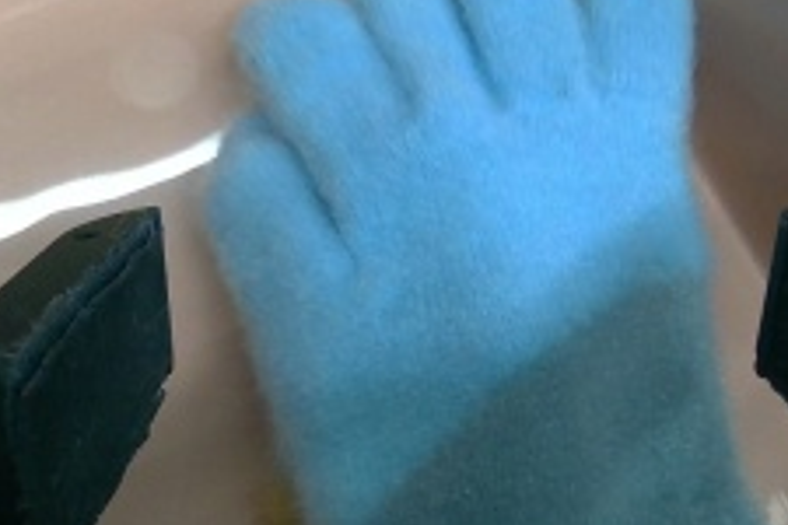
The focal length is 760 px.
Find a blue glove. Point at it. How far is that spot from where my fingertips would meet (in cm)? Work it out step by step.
Where the fingertips would meet: pixel (464, 253), depth ≈ 11.4 cm
Blue glove: pixel (481, 257), depth ≈ 11.6 cm
Forward = object depth − fingertip depth = 11.6 − 11.4 = 0.2 cm
Right of the fingertips ≈ 0.3 cm
Down from the fingertips ≈ 0.1 cm
Distance = √(forward² + right² + down²) = √(0.2² + 0.3² + 0.1²) = 0.4 cm
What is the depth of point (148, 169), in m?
0.140
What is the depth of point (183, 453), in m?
0.129
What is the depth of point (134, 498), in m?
0.127
